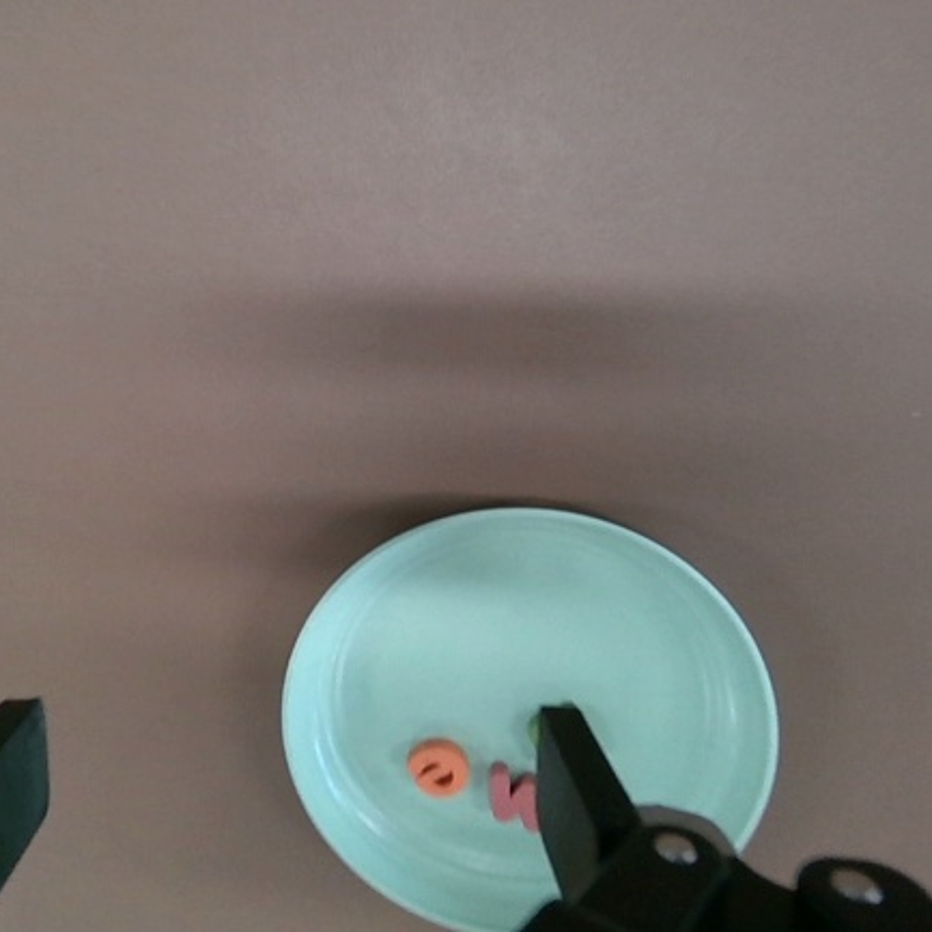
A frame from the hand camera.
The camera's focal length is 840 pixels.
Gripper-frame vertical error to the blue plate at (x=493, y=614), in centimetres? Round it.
4 cm down
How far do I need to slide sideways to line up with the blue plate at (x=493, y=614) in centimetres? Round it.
7 cm to the right
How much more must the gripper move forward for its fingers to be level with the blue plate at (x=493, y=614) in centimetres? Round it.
18 cm
